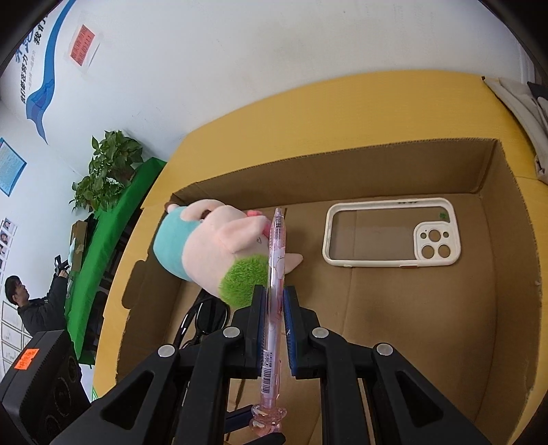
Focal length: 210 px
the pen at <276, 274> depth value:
123 millimetres.
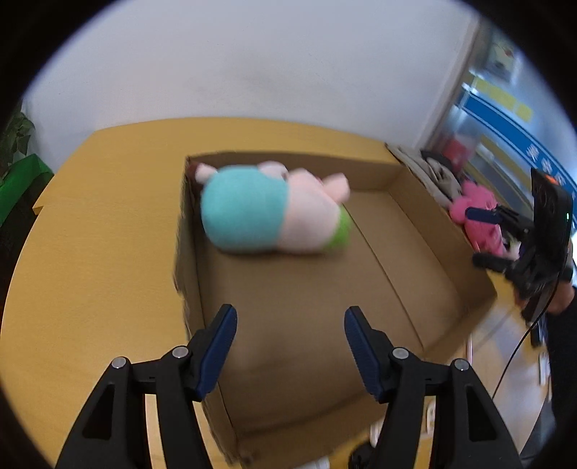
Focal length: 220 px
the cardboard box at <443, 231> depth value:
371 millimetres.
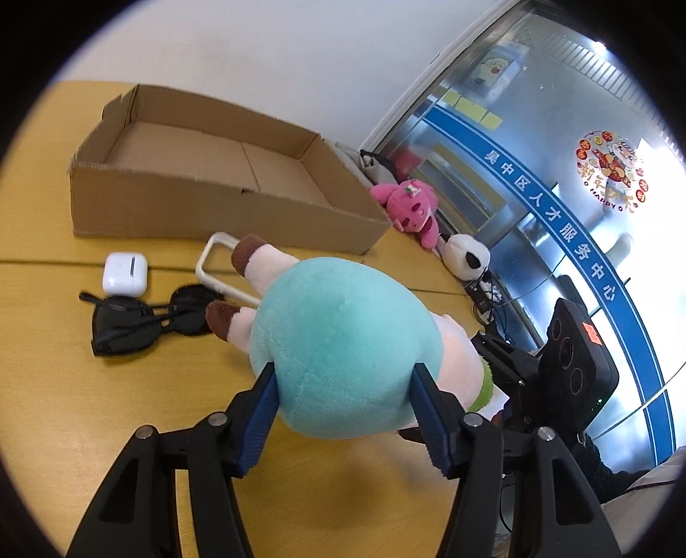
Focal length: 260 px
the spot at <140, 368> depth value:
142 millimetres.
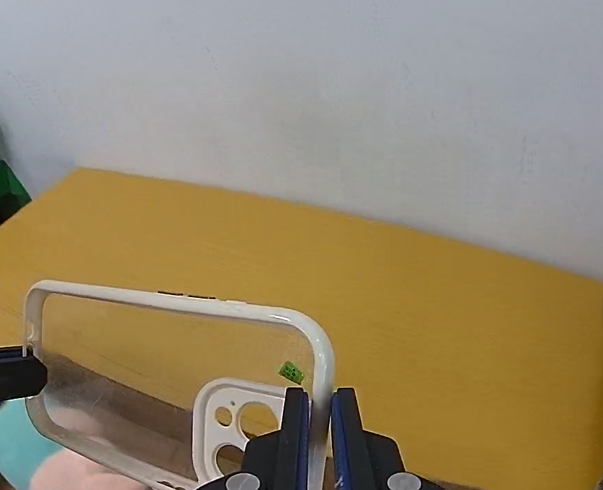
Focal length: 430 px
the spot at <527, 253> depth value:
618 millimetres.
